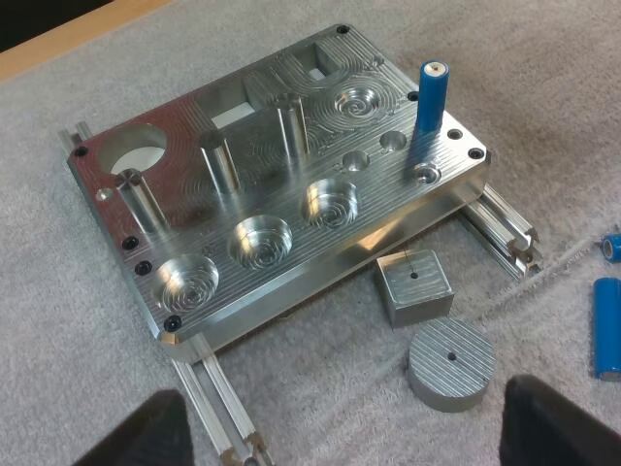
Width of the round metal disc at (451, 356) please. Measure in inches.

approx. 1.9 in

What's the minimum gripper opening that fits around the metal fixture at (503, 232), in inches?

approx. 1.3 in

depth from camera for the blue cylinder at (606, 288)
Measure in inches.

approx. 15.0 in

Tell me the actual length of the metal fixture at (503, 232). Measure in inches.

approx. 2.5 in

camera to the square metal block at (417, 291) distance pls
Measure in inches.

approx. 14.7 in

